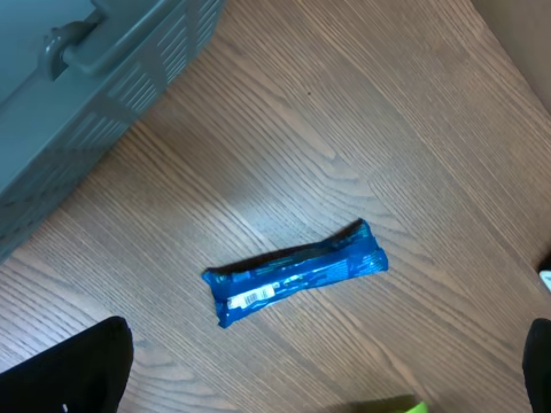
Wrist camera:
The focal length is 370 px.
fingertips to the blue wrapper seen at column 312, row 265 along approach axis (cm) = 25.7
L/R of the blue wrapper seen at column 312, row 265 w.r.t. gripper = left
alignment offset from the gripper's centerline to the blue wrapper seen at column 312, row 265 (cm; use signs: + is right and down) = (-1.1, 15.7)
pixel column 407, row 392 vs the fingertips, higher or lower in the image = lower
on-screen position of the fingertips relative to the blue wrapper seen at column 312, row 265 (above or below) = below
